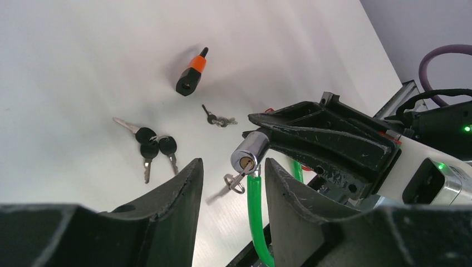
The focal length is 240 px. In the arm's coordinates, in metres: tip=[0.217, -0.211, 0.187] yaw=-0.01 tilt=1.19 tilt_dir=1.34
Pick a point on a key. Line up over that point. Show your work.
Key: at (148, 149)
Where the gripper would land: (168, 179)
Gap right in the image ≈ -0.028 m
Gap up in the image ≈ 0.035 m
Image right, in the arm's axes = (cos(yaw), sin(yaw)) = (cos(-0.01), sin(-0.01)) = (1.000, -0.010)
Image up, in the arm's axes = (-sin(yaw), cos(yaw)) = (0.010, 1.000)
Move = gap right × image right + gap up × image up = -0.028 × (1.000, -0.010) + 0.035 × (0.010, 1.000) = (-0.028, 0.035) m
New position = tip + move = (0.217, -0.211) + (-0.028, 0.035) = (0.189, -0.176) m
Distance to move = √((-0.028)² + 0.035²) = 0.045 m
Lined up to begin with (within 0.02 m)? 0.045 ≥ 0.02, so no
